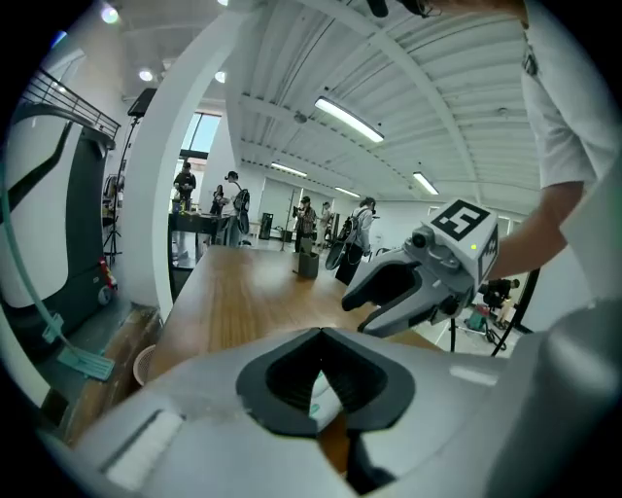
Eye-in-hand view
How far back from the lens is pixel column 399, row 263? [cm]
Around 16.7 centimeters.
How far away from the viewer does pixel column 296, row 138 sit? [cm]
It's 287.9 centimeters away.
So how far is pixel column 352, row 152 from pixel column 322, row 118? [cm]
Straight line: 99.5 centimeters.
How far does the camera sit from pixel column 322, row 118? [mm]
It's 2047 millimeters away.
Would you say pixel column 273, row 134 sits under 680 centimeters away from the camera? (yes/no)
Yes
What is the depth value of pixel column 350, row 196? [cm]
Around 501.5 centimeters.
